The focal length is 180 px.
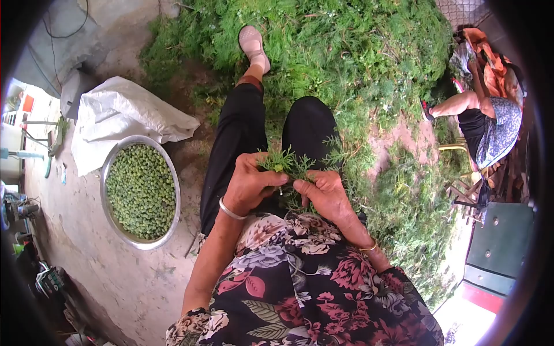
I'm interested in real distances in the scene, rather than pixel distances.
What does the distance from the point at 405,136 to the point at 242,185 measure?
3.195 ft

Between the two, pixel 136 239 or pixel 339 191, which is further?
pixel 136 239

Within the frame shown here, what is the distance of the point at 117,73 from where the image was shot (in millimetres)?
666

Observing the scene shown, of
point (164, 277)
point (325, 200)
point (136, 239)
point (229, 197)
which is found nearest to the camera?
point (325, 200)

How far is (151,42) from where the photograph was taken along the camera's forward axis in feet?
2.17

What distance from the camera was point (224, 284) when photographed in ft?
0.64

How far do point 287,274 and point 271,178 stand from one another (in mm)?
150

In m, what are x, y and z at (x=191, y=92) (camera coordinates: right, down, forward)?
(-0.368, -0.345, 0.730)

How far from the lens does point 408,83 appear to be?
647 millimetres

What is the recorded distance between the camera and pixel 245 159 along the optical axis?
29.4 cm

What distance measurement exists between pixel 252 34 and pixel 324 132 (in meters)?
0.52

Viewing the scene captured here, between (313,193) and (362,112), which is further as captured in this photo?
(362,112)

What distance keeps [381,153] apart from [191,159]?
35.19 inches

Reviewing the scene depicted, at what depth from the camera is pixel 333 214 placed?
10.24 inches

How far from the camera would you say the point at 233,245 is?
289mm

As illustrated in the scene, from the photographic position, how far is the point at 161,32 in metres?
0.59

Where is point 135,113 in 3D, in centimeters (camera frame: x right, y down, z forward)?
(-50.5, -19.8, 50.7)

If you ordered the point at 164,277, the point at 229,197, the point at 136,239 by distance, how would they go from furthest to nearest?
the point at 164,277
the point at 136,239
the point at 229,197

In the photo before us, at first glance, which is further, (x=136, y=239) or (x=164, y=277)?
(x=164, y=277)

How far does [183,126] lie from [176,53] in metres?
0.44

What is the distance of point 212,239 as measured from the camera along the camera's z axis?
27.9 cm

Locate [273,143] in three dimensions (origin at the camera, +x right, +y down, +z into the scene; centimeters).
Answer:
(1.8, -9.4, 72.9)

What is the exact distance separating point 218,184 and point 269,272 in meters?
0.22
